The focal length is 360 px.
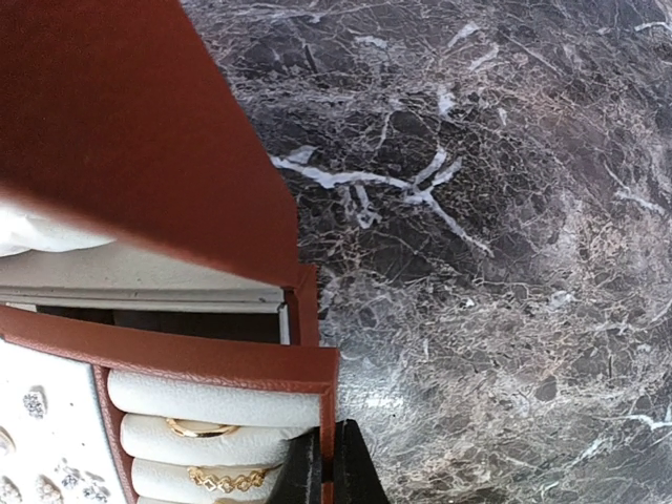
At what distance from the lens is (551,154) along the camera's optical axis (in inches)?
6.18

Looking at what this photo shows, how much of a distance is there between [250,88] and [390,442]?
0.664ft

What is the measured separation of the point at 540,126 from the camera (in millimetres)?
156

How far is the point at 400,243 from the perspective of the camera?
0.168 metres

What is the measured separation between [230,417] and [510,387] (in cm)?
16.1

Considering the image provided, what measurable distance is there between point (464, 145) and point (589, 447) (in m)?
0.218

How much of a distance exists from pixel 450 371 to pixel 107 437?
0.159 m

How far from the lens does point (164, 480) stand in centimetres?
8.1

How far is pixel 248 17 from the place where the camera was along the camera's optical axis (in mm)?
158

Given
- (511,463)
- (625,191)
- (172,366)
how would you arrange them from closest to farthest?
(172,366), (625,191), (511,463)

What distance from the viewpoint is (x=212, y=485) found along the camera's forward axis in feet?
0.265

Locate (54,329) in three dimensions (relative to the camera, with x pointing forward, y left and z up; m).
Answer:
(0.084, 0.080, -0.022)

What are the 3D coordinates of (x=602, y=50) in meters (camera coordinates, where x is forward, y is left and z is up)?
(0.145, -0.163, 0.119)

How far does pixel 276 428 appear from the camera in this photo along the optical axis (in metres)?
0.081

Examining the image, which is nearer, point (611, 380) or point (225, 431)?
point (225, 431)

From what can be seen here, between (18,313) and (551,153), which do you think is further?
(551,153)

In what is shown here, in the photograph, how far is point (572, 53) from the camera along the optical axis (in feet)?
0.485

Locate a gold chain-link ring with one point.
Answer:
[224,481]
